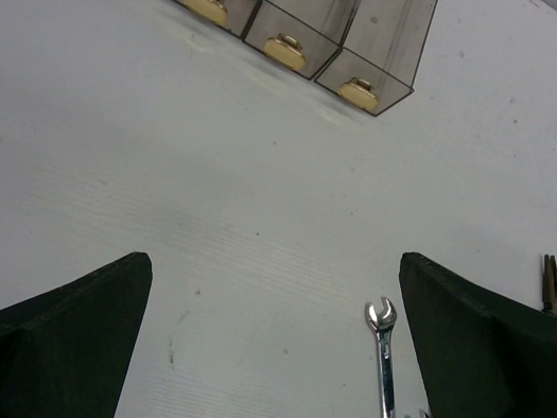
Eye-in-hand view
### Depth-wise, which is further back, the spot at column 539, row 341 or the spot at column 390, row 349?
spot at column 390, row 349

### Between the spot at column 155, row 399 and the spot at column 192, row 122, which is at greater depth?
spot at column 192, row 122

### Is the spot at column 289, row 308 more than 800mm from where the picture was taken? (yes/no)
no

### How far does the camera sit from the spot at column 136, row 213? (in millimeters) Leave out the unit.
339

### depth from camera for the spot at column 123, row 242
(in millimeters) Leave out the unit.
332

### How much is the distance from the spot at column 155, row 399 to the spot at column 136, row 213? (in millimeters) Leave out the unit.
146

